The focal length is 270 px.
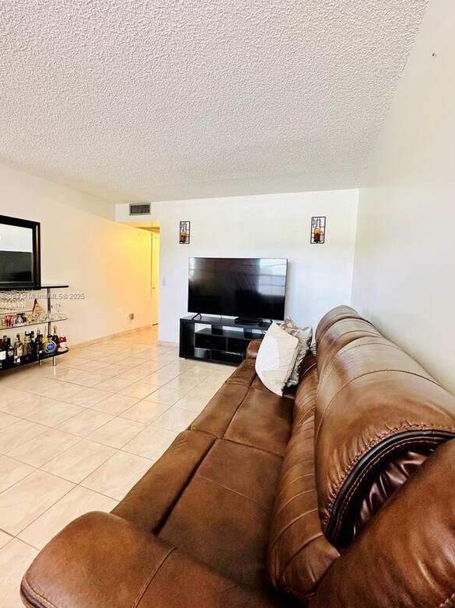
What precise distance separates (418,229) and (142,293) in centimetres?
545

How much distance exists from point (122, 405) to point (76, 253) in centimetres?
274

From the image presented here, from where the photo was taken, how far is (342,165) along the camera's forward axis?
2912 mm

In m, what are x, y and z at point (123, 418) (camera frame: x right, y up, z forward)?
(-0.89, -0.97, 2.40)

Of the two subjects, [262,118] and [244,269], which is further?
[244,269]

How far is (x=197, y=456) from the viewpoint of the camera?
121 cm

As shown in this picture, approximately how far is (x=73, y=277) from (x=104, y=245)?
0.86 m

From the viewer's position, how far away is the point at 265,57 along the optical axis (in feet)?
4.87

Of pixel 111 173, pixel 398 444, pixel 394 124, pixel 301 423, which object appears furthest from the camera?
pixel 111 173

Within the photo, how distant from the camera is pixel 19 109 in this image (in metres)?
2.09

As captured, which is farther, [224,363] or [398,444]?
[224,363]

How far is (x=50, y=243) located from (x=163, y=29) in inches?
132

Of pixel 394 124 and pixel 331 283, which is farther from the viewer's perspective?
pixel 331 283

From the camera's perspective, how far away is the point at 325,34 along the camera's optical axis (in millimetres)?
1325

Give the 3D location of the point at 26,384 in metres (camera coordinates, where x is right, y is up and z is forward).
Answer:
(-2.17, -0.86, 3.02)

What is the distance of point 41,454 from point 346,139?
3443mm

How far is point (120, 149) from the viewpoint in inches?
107

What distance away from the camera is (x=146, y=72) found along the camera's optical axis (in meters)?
1.62

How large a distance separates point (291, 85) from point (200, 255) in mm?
2962

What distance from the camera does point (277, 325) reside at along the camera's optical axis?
220cm

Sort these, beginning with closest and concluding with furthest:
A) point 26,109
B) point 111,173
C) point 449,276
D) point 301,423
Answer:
point 449,276 → point 301,423 → point 26,109 → point 111,173

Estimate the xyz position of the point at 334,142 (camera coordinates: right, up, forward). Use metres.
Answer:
(0.98, 1.47, 2.45)

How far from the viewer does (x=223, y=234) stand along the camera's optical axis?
431cm
